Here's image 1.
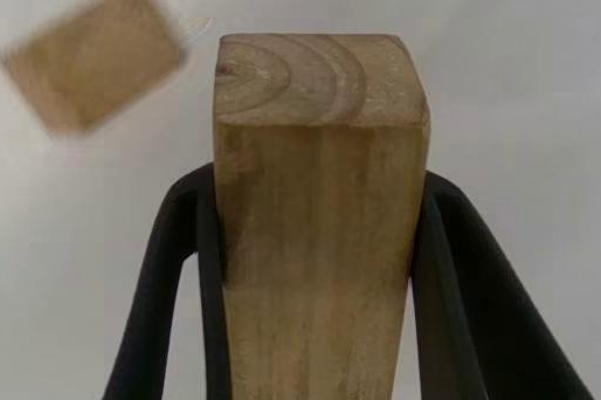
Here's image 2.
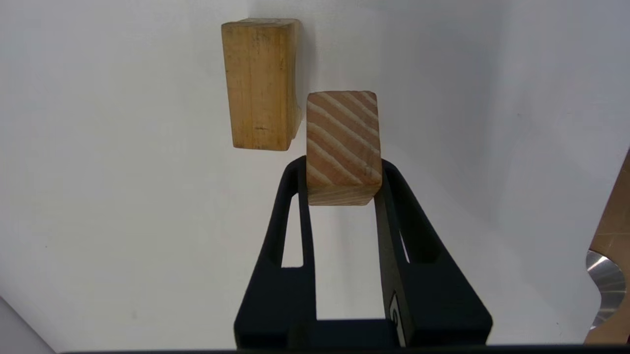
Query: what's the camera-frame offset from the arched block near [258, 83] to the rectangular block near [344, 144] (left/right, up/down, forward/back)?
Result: 3.7 centimeters right; 3.2 centimeters down; 3.5 centimeters back
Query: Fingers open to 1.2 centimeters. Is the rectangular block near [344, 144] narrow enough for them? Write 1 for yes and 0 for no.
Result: 0
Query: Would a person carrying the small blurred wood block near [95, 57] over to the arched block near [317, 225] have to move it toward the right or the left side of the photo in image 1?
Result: right
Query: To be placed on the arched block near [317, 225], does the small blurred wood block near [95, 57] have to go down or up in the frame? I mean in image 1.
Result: down
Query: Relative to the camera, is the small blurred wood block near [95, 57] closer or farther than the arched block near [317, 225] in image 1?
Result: farther
